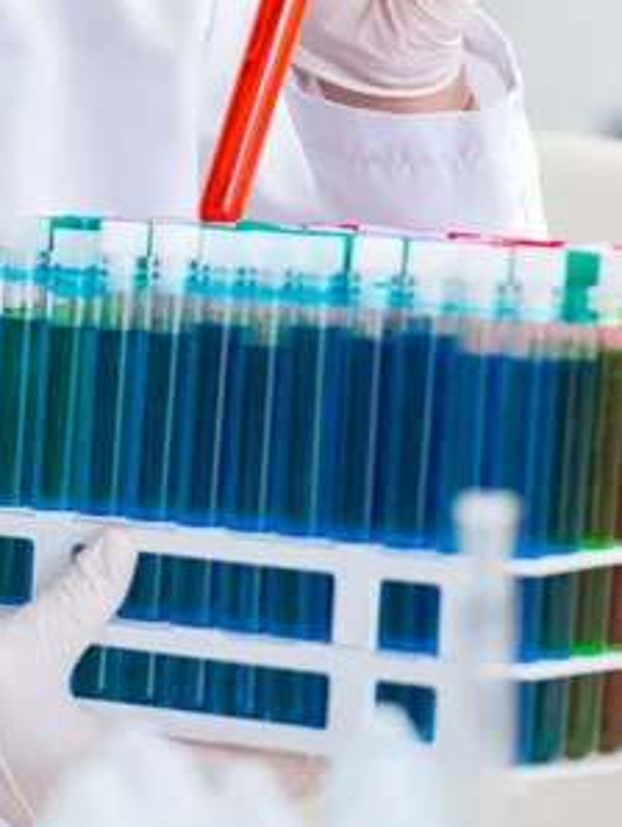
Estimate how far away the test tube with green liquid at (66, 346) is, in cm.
100.0
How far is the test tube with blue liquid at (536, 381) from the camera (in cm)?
94.1
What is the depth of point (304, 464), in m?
0.966
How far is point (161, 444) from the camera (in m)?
0.988
